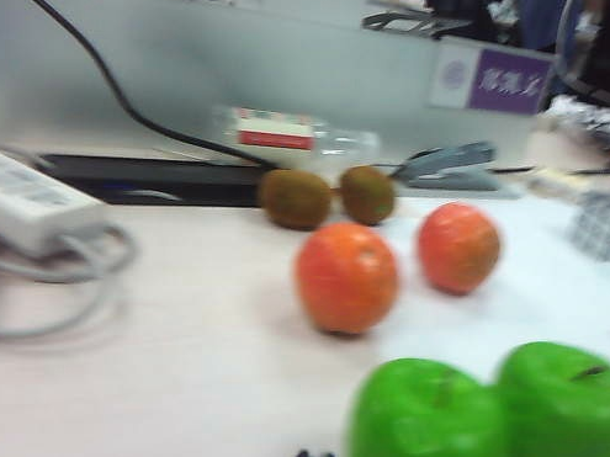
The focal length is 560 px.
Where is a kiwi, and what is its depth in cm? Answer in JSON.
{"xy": [295, 198], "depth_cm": 51.2}
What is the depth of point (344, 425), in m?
0.323
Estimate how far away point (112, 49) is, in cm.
58.1
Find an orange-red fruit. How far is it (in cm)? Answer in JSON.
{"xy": [456, 239], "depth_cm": 44.5}
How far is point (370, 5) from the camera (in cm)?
82.0
